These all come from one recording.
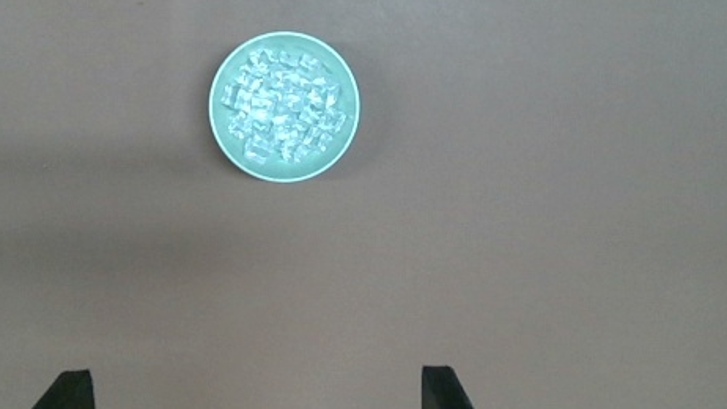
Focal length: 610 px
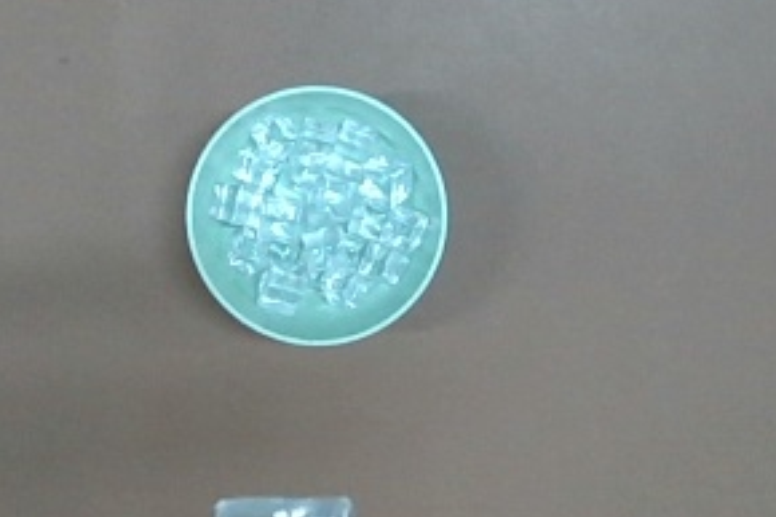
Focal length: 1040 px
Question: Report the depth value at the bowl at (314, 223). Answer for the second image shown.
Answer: Maybe 564 millimetres.

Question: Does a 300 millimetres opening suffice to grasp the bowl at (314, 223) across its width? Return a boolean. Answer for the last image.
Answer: true

